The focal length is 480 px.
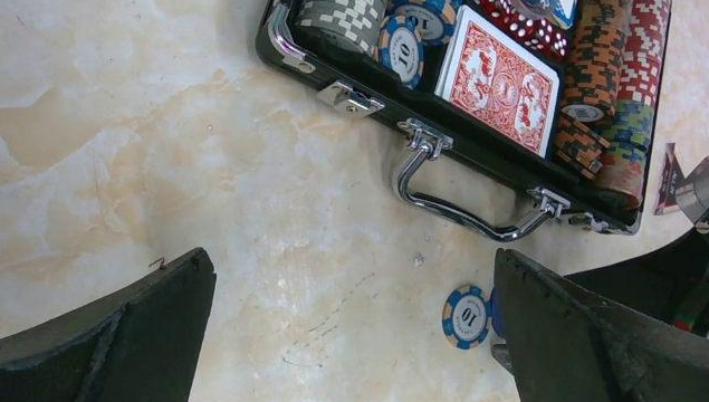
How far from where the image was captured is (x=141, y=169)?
0.21m

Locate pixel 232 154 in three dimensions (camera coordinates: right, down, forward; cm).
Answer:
(-5.9, -2.2, 23.3)

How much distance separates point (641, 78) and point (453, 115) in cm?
17.8

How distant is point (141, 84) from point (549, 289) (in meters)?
0.19

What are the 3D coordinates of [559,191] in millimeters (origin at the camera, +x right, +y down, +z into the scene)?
(129, -6, 301)

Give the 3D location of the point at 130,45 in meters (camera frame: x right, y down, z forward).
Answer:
(-0.099, -0.069, 0.211)

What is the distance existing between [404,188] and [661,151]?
30.3cm

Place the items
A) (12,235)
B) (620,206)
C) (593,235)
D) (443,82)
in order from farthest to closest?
(593,235), (620,206), (443,82), (12,235)

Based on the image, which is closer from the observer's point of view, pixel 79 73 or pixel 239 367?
pixel 79 73

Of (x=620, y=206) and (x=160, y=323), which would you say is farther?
(x=620, y=206)

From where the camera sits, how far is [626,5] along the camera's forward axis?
1.079 ft

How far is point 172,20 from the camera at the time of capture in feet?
0.72

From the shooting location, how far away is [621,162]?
0.33 metres

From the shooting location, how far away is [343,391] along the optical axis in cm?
25.9

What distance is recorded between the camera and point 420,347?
0.940 feet

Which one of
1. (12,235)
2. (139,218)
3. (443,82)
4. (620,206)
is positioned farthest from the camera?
(620,206)

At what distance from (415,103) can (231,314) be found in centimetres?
13.8

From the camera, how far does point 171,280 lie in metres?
0.12

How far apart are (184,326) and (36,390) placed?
5.7 centimetres

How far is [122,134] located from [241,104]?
0.06 meters

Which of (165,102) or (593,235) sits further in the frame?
(593,235)

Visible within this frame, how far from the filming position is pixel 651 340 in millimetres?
79

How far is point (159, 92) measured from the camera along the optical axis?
0.22 meters
